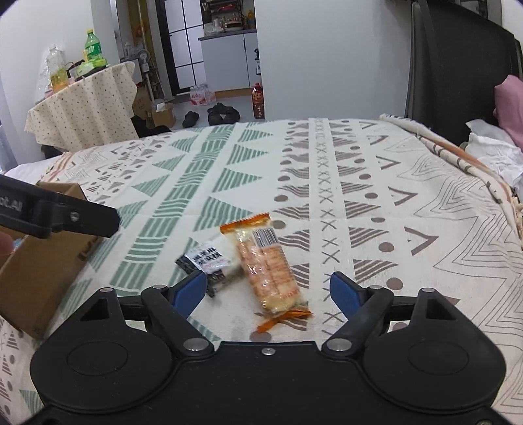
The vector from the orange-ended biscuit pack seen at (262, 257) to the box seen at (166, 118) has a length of 211.4 cm.
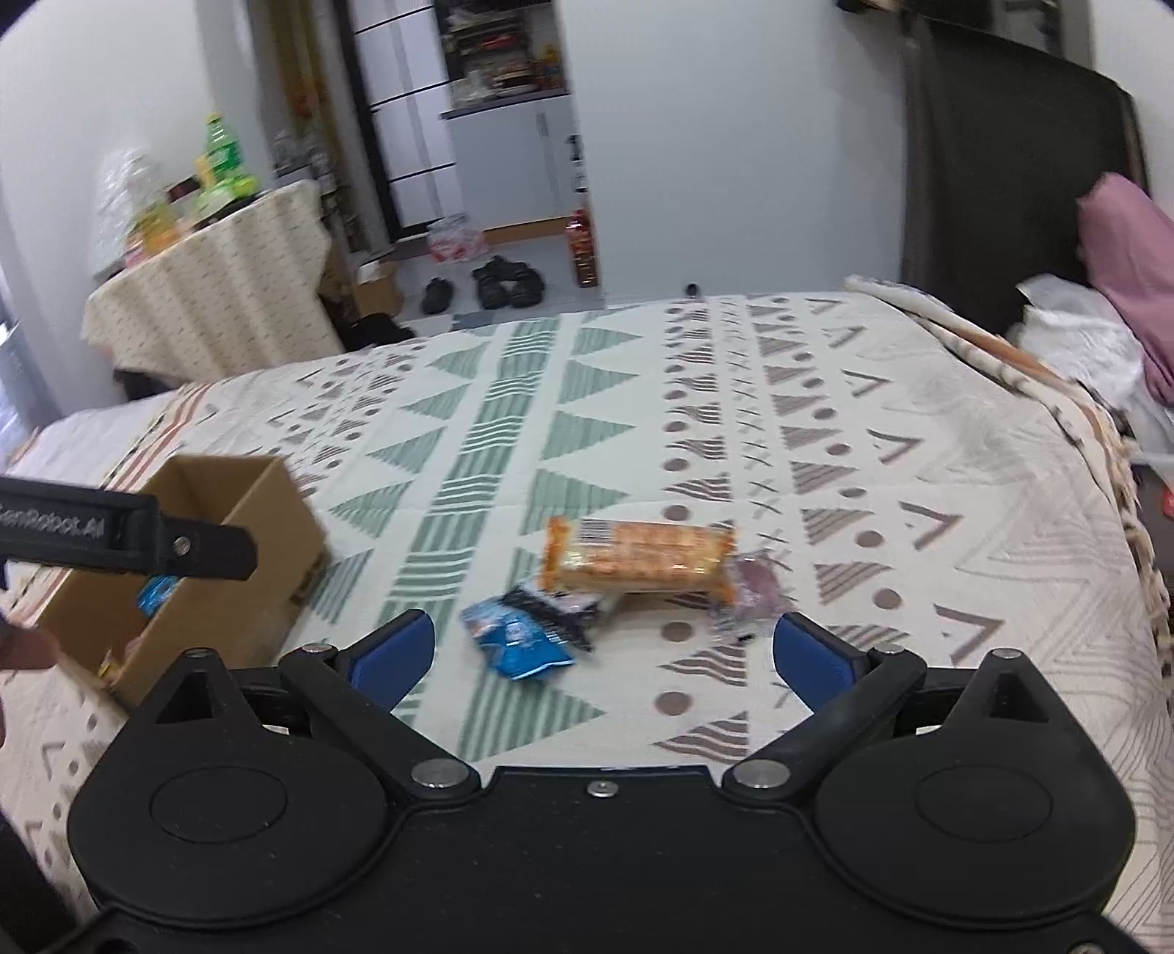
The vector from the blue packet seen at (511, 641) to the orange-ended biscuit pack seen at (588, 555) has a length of 6.1 cm.
